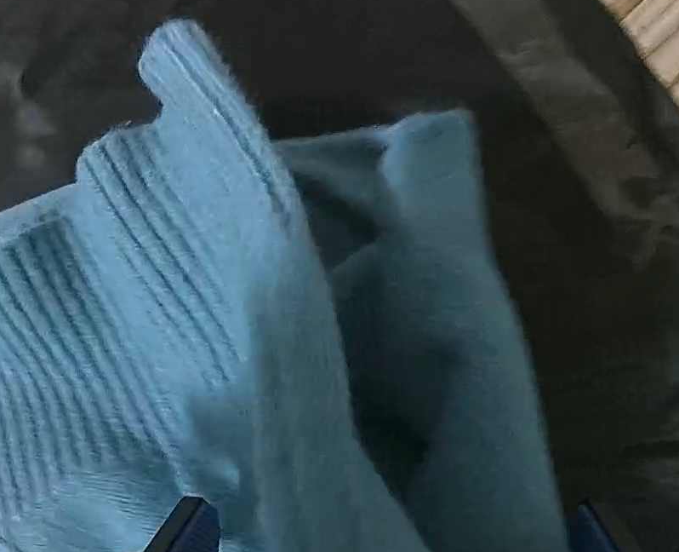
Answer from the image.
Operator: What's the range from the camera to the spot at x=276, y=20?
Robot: 20.2 centimeters.
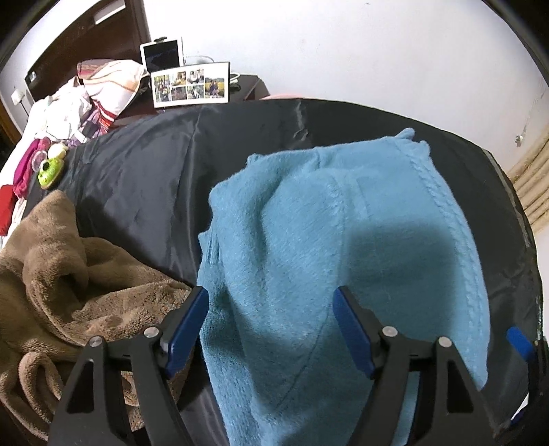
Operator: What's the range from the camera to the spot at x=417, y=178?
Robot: 15.7 centimeters.
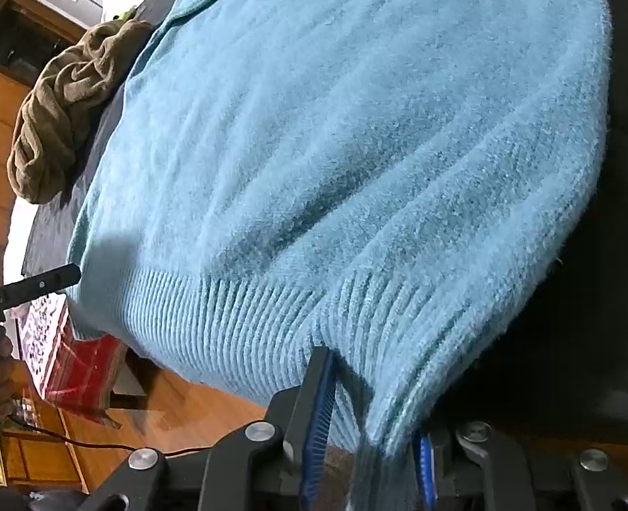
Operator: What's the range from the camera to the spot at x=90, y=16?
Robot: 250.6 centimeters.
